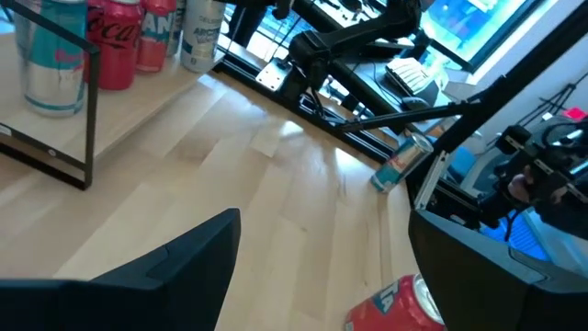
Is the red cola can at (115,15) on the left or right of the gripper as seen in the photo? left
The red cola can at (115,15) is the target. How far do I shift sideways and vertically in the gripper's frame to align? You'd move 8.3 inches to the left and 4.1 inches up.
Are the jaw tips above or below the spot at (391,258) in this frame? The jaw tips appear above the spot at (391,258) in the frame.
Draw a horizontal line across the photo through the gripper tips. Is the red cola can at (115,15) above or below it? In the photo, the red cola can at (115,15) is above the gripper tips.
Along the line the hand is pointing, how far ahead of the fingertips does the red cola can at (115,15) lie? Roughly 10.4 inches ahead of the tips.
